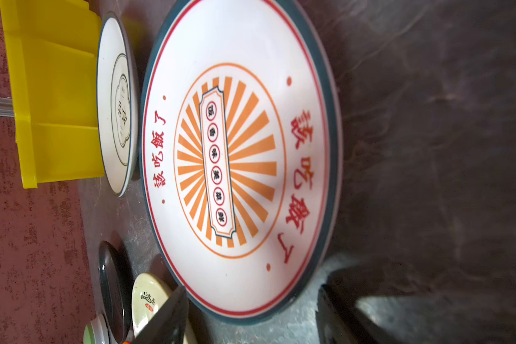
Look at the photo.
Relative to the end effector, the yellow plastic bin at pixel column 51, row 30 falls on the left.
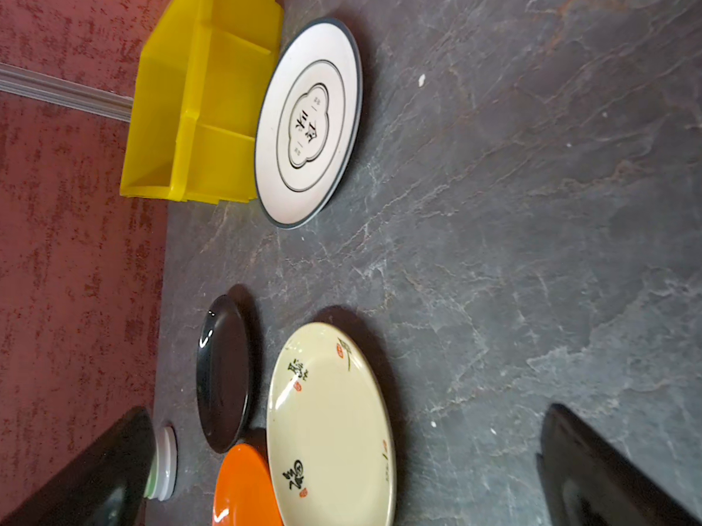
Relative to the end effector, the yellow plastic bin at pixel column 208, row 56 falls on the left.
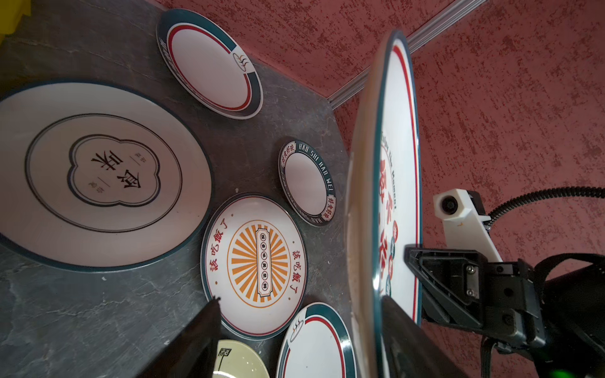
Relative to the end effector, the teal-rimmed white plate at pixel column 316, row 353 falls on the right.
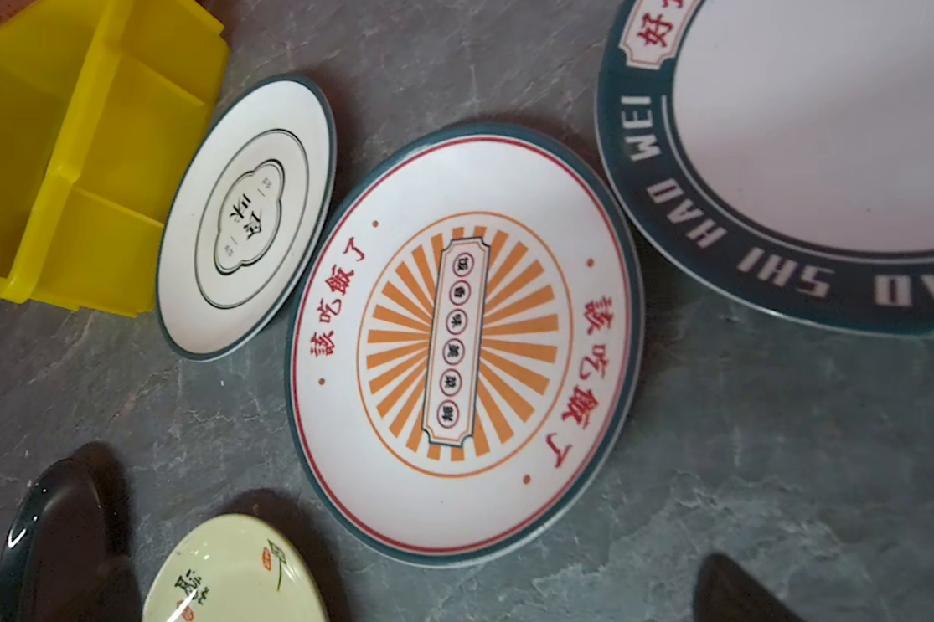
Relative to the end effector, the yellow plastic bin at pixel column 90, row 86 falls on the left.
